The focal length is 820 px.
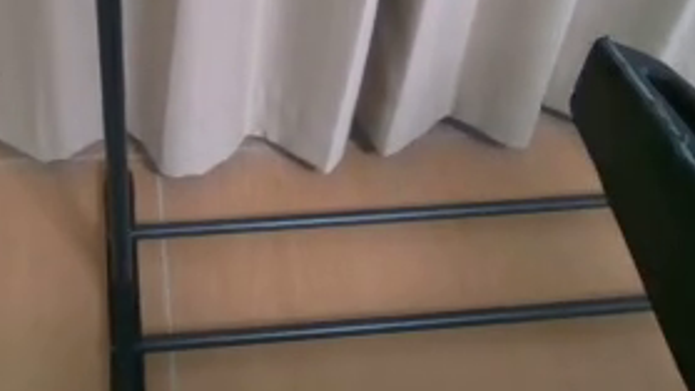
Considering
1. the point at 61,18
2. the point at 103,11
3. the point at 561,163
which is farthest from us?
the point at 561,163

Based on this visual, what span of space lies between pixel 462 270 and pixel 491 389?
6.46 inches

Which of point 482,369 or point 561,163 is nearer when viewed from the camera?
point 482,369

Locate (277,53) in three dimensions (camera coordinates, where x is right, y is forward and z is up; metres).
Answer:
(-0.092, 1.036, 0.184)

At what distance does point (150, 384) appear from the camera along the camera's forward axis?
35.94 inches

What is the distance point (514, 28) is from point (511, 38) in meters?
0.015

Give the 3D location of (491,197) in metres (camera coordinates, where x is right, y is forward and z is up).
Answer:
(0.194, 1.182, 0.000)

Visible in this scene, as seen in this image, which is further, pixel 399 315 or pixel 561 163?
pixel 561 163

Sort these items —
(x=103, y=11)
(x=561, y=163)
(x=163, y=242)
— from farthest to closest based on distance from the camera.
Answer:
(x=561, y=163) > (x=163, y=242) > (x=103, y=11)

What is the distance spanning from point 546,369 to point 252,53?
1.700ft

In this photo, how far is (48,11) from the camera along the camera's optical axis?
0.890m

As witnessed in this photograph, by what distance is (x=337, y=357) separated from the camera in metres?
0.977

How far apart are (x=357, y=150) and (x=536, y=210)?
25.8cm

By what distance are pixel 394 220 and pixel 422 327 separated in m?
0.164

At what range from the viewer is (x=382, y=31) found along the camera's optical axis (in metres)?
1.022

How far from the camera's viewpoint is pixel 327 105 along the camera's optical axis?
106.3 centimetres

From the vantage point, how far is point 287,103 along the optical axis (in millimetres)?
1087

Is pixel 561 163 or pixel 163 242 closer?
pixel 163 242

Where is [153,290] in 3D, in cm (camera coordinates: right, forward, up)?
(-24.1, 99.4, -11.6)

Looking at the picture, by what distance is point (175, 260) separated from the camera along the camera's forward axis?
1.026m

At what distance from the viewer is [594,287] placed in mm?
1104

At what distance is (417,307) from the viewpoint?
3.417 ft

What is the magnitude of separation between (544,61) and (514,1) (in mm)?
96
